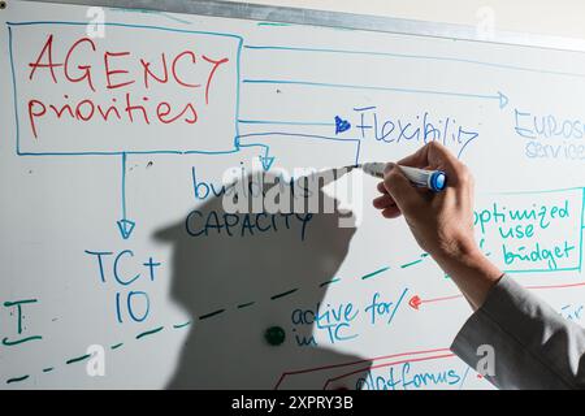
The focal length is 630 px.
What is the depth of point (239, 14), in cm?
90.3
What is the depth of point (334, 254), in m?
0.959
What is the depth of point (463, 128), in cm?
99.6
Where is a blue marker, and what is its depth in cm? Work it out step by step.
Position in the image: (411, 174)
Opposite edges: (352, 167), (446, 182)
Size in pixels = √((446 − 352)² + (182 − 167)²) = 95 px
Actual size ≈ 12.5 cm
Distance = focal length × actual size ÷ size in pixels = 630 × 12.5 ÷ 95 = 82.9 cm
